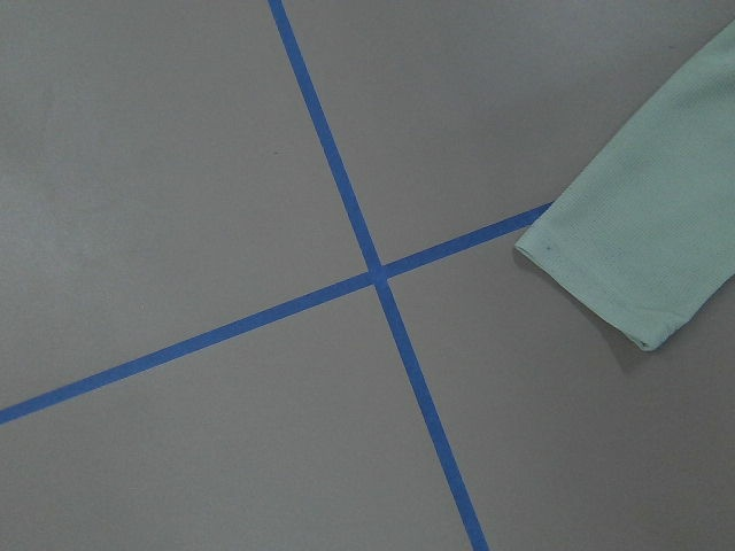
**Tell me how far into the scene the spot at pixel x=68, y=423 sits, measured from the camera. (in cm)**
38.3 cm

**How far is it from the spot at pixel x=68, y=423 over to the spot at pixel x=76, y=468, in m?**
0.033 m

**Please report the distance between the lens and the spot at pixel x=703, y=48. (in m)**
0.378 m

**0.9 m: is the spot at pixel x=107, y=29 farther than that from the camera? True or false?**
false

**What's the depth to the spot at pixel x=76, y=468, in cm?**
37.9 cm

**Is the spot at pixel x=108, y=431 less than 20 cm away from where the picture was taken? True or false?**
false

